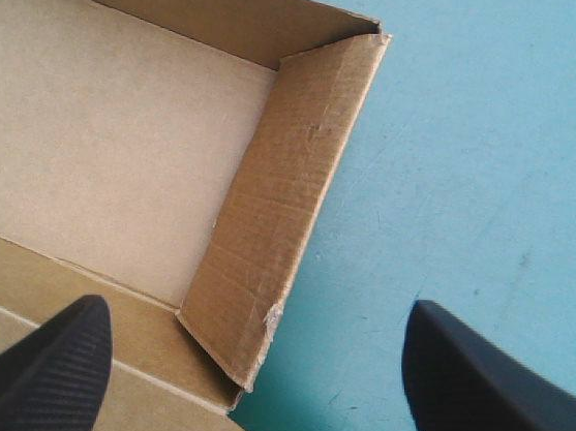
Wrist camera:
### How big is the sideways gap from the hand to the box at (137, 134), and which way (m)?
left: 0.08

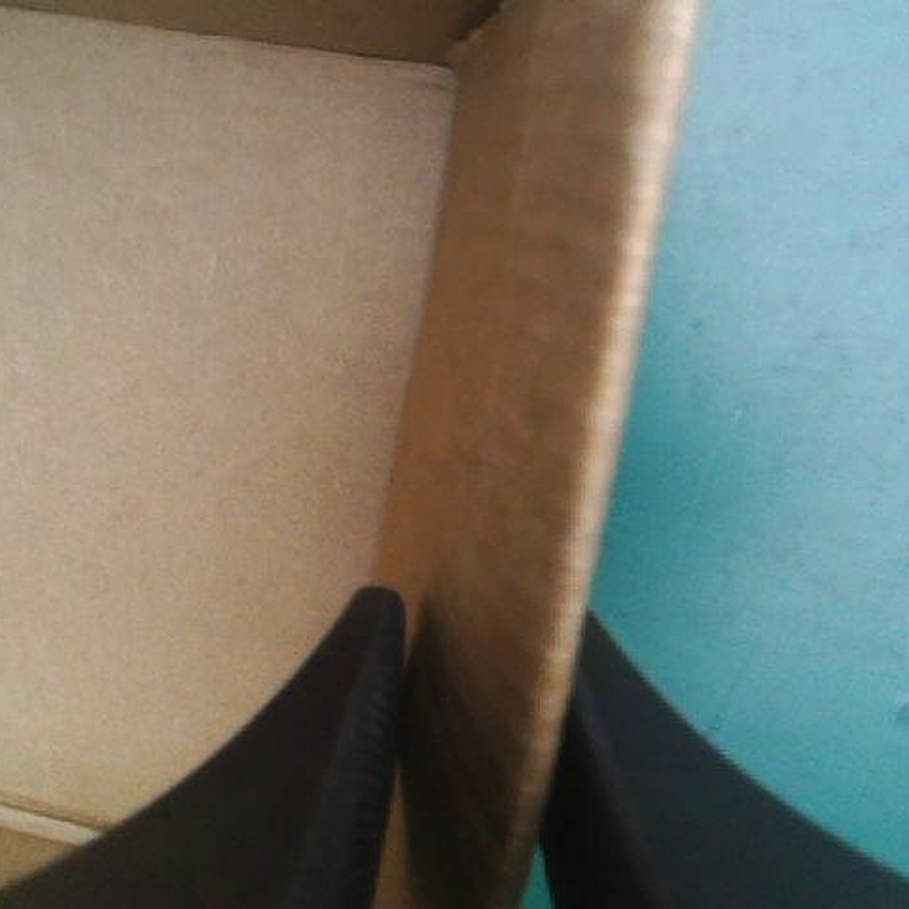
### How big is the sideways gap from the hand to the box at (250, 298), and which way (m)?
left: 0.04

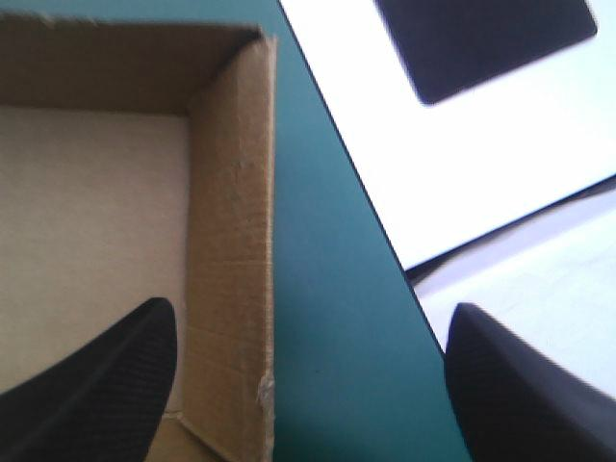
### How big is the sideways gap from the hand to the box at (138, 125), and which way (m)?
left: 0.10

